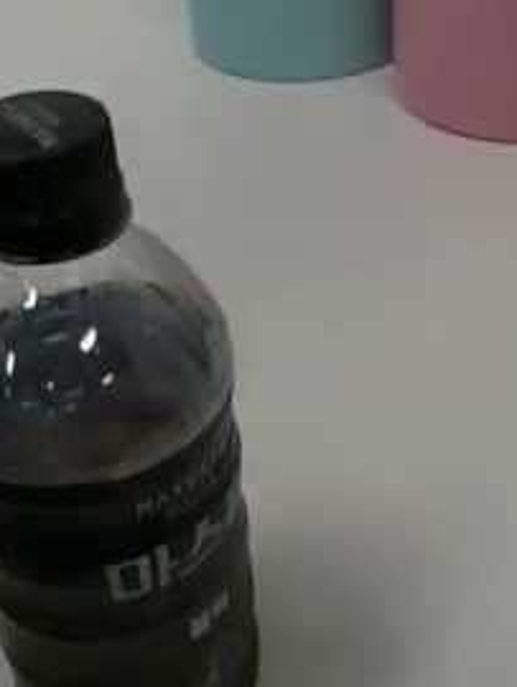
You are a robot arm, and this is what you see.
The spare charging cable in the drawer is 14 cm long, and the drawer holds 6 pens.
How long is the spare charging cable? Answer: The spare charging cable is 14 cm long.
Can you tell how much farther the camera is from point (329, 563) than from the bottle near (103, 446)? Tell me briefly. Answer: Just about 0.134m.
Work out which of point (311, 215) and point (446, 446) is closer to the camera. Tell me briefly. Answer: That would be point (446, 446).
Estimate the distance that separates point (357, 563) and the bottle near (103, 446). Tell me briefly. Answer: Straight line: 0.156m.
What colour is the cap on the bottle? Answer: Black
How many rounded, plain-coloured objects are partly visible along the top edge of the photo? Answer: There are two of them.
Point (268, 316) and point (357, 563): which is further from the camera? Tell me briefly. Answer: Looks like point (268, 316).
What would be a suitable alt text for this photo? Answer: A plastic drink bottle with Korean lettering stands on a pale surface.
